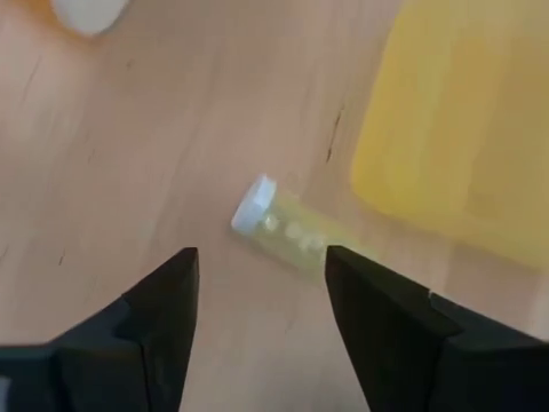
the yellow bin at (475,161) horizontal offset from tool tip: 11.5cm right
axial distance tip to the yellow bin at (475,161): 8.8cm
